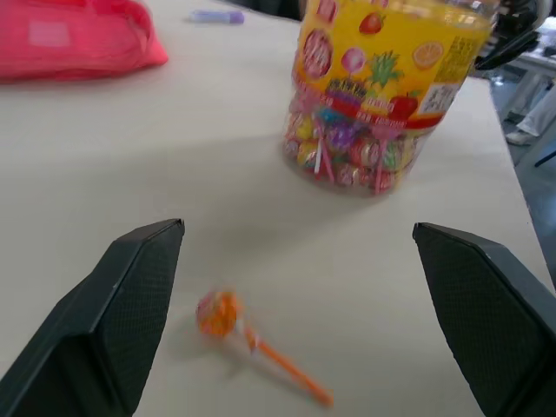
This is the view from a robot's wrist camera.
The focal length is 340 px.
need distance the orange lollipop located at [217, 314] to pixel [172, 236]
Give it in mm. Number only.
93
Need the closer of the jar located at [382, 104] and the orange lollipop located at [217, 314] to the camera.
orange lollipop
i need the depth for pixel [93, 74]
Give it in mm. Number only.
375
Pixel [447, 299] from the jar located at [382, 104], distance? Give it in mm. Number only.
162
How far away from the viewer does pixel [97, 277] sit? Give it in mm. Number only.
64
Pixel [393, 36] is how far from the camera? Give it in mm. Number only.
191
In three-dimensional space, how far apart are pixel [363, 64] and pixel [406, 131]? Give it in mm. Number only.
55
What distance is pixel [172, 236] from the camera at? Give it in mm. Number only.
92
